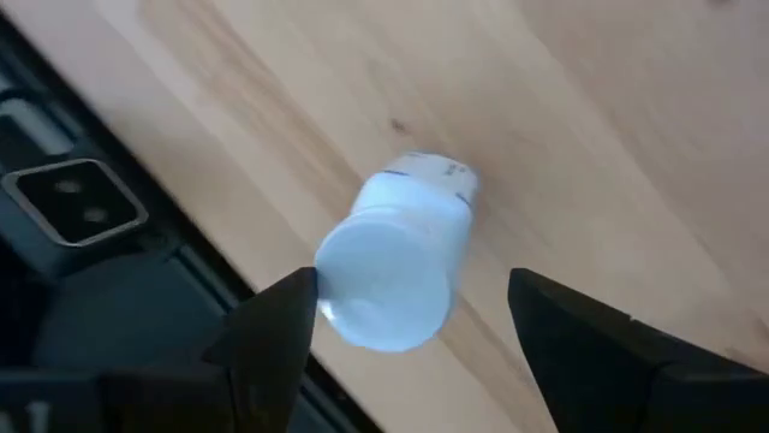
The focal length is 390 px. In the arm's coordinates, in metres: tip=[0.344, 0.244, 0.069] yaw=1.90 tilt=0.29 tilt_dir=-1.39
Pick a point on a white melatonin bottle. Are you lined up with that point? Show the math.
White melatonin bottle: at (400, 260)
Where the gripper would land: (421, 282)
Offset right in the image: about -0.004 m
Offset up in the image: about 0.010 m
Image right, in the arm's axes = (cos(yaw), sin(yaw)) = (cos(1.90), sin(1.90)) = (-0.323, 0.946)
Image up, in the arm's axes = (-sin(yaw), cos(yaw)) = (-0.946, -0.323)
Move = offset right * image right + offset up * image up = -0.004 * (-0.323, 0.946) + 0.010 * (-0.946, -0.323) = (-0.008, -0.007) m
Target = tip + move = (0.344, 0.244) + (-0.008, -0.007) = (0.336, 0.237) m
Distance to move = sqrt((-0.008)^2 + (-0.007)^2) = 0.011 m
Lined up (within 0.02 m)? 0.011 < 0.02, so yes
